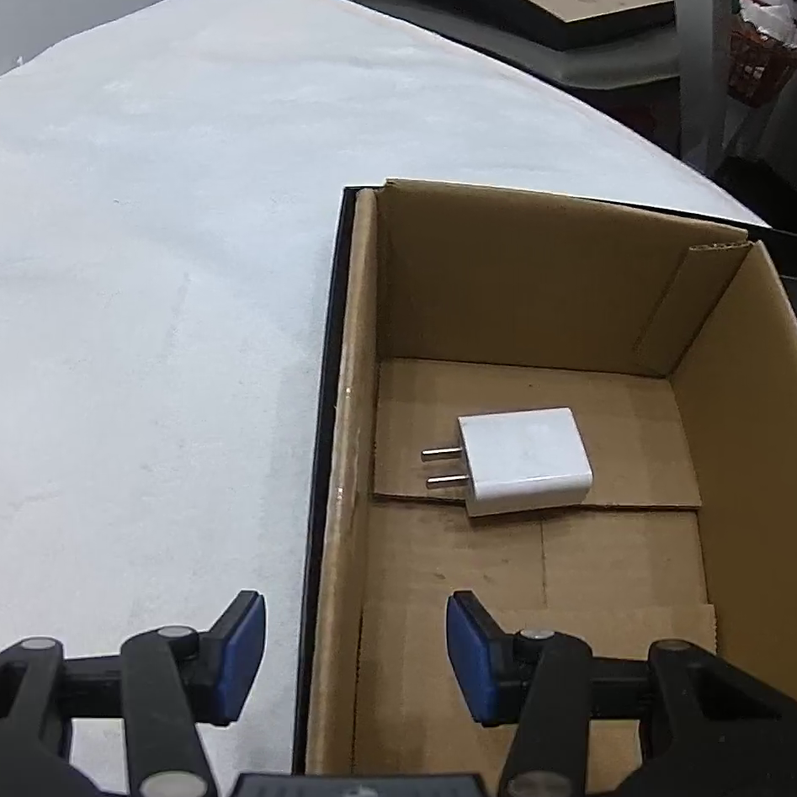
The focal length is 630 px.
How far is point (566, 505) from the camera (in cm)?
22.5
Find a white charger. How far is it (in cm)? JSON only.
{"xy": [525, 459], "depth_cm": 21.8}
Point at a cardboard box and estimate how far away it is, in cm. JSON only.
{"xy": [712, 531], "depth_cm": 21.6}
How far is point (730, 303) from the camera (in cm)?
20.4
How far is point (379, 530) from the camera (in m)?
0.230
